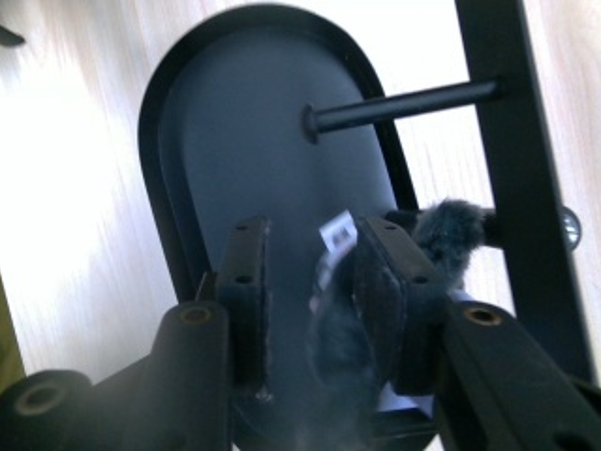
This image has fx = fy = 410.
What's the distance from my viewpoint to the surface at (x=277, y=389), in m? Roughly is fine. Close to 0.28 m.
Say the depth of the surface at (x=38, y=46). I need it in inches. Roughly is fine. Maybe 11 in.
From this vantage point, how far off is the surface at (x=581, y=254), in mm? About 268 mm from the camera.
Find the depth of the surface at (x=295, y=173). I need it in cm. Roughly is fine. Around 27 cm.
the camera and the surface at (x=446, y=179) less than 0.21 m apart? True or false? False
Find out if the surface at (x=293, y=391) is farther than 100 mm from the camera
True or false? True
